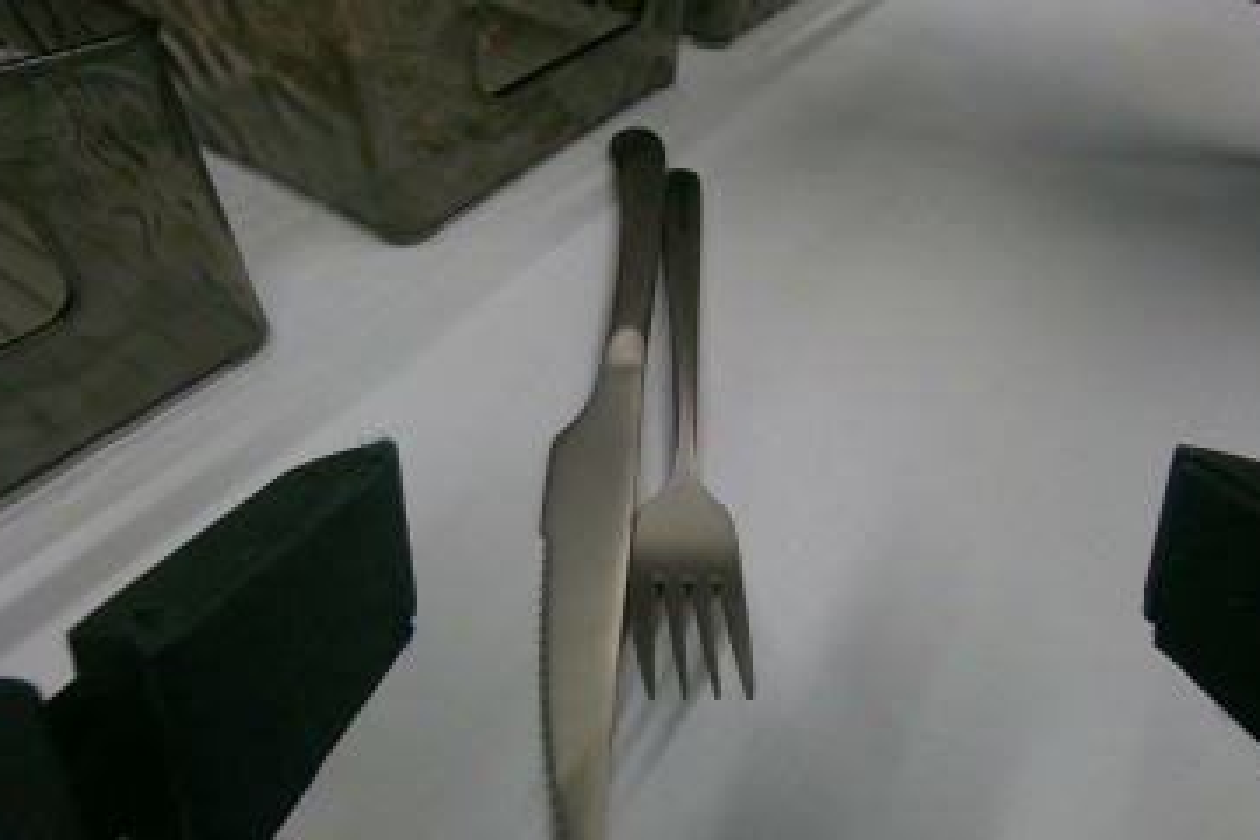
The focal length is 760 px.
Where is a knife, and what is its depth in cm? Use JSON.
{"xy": [593, 449], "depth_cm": 18.1}
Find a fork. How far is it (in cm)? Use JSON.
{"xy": [687, 554], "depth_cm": 16.5}
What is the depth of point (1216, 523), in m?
0.072
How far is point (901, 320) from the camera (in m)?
0.229
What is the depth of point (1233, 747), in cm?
15.4
